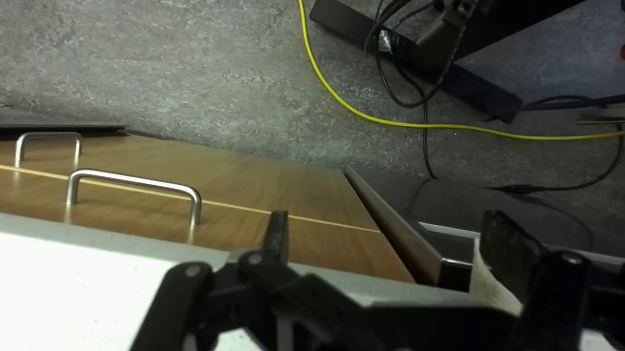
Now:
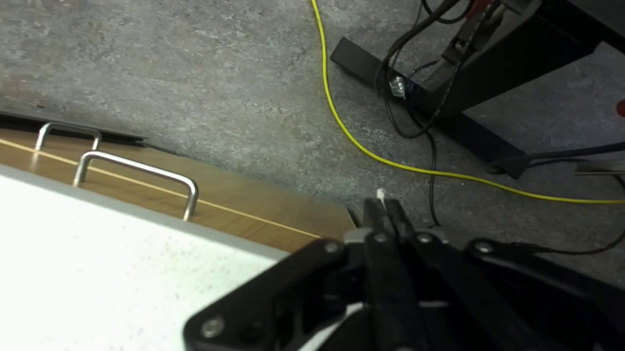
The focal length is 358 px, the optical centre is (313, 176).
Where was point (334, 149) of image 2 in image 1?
[324, 113]
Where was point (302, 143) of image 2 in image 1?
[290, 110]
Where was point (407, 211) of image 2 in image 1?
[403, 167]
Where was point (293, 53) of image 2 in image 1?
[269, 16]
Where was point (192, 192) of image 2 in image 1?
[195, 201]
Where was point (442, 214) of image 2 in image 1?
[437, 166]
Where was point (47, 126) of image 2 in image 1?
[23, 137]
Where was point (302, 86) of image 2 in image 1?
[282, 50]
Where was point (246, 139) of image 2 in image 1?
[232, 113]
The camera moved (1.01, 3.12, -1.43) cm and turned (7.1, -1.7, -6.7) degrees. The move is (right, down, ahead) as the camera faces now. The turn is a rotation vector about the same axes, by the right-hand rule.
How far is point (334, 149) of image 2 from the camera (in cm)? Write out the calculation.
In image 1: (324, 113)
Lens distortion: small
Without the rotation = (324, 113) rotated by (-7.1, 1.7, 6.7) degrees = (339, 160)
Disparity in y = 160 - 149 = 11 px
Pixels from centre = 160 - 176 = -16 px
Depth = (focal length × move down - pixels from centre × move ahead) / disparity = (358 × 3.12 - (-16) × (-1.43)) / 11 = (1116.96 - 22.88) / 11 = 1094.08 / 11 = 99.5 cm
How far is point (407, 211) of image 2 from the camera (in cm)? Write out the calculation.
In image 1: (403, 167)
Lens distortion: small
Without the rotation = (403, 167) rotated by (-7.1, 1.7, 6.7) degrees = (413, 223)
Disparity in y = 223 - 211 = 12 px
Pixels from centre = 223 - 176 = 47 px
Depth = (focal length × move down - pixels from centre × move ahead) / disparity = (358 × 3.12 - 47 × (-1.43)) / 12 = (1116.96 - (-67.21)) / 12 = 1184.17 / 12 = 98.7 cm
